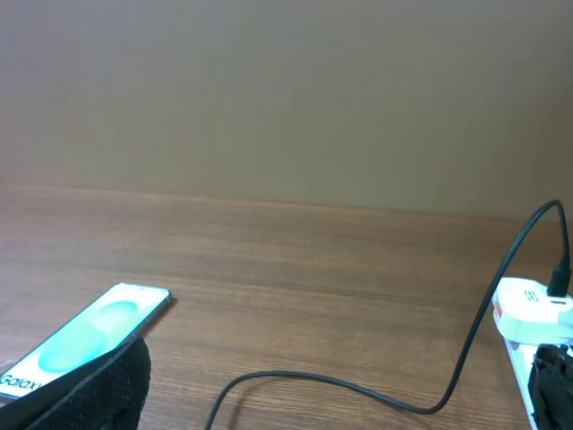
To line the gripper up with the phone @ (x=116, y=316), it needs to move 22 centimetres to the left.
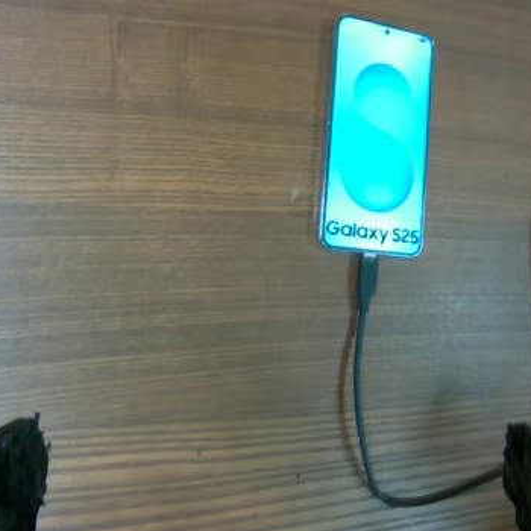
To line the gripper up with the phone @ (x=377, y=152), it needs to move 6 centimetres to the right.
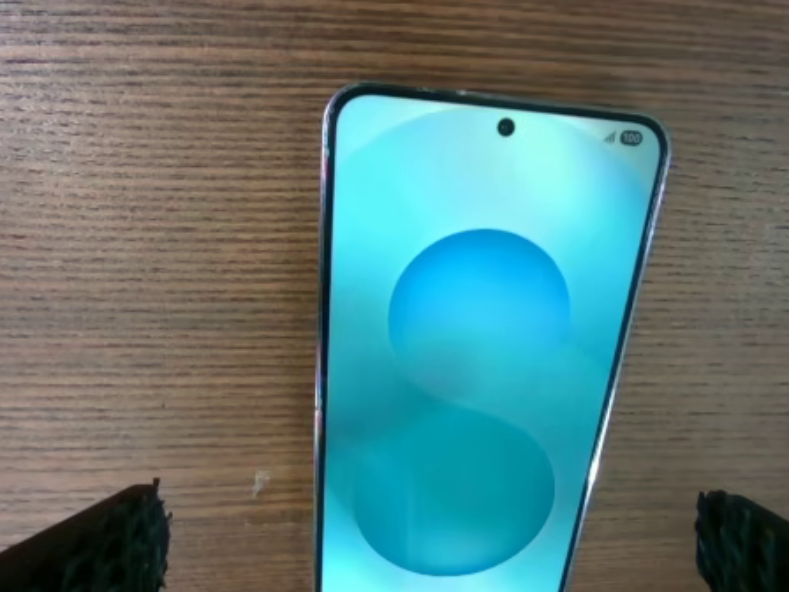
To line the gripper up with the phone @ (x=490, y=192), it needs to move 1 centimetre to the right.
